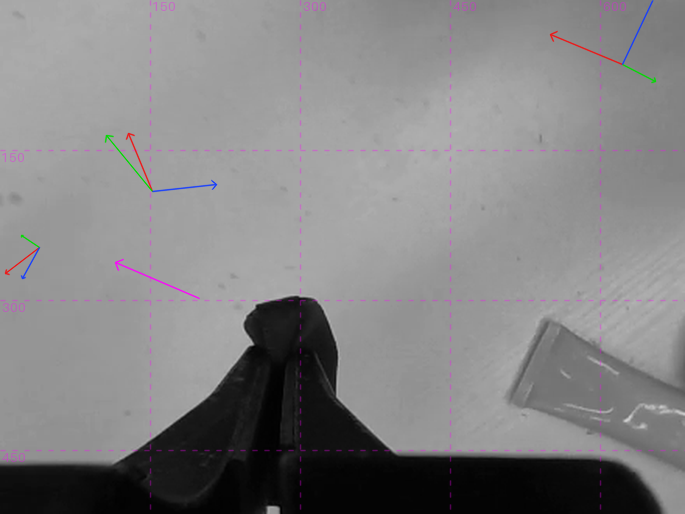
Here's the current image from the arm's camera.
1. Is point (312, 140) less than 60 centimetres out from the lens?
yes
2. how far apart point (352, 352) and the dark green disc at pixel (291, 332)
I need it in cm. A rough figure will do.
19 centimetres
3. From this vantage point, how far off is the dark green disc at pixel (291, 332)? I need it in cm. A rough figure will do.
13 centimetres
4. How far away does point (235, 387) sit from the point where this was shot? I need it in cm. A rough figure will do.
11 centimetres
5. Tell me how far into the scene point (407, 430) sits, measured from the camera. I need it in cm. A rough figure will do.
31 centimetres
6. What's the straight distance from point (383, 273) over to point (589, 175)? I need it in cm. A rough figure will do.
11 centimetres
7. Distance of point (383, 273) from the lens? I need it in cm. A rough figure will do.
31 centimetres
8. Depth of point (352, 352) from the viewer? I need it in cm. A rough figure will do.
31 centimetres
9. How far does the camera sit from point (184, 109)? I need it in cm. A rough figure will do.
32 centimetres
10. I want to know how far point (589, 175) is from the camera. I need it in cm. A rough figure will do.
31 centimetres
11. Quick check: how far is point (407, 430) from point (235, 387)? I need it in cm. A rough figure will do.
22 centimetres
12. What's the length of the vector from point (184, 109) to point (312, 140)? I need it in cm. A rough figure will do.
7 centimetres
